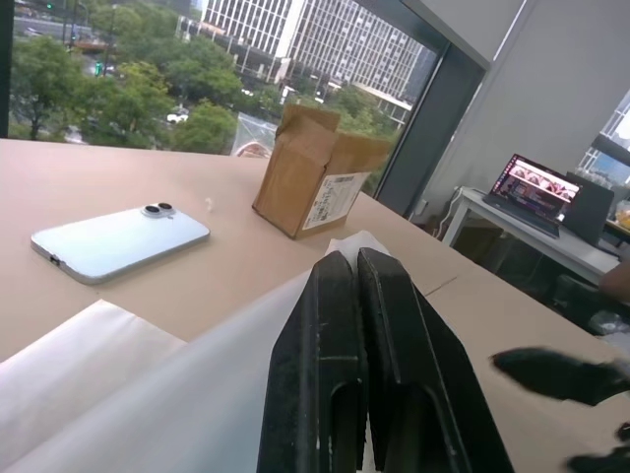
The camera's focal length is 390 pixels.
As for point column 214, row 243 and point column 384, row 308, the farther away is point column 214, row 243.
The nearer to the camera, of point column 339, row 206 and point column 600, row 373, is point column 600, row 373.
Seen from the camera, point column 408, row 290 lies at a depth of 73 mm.
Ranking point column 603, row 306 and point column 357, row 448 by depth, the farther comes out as point column 603, row 306.
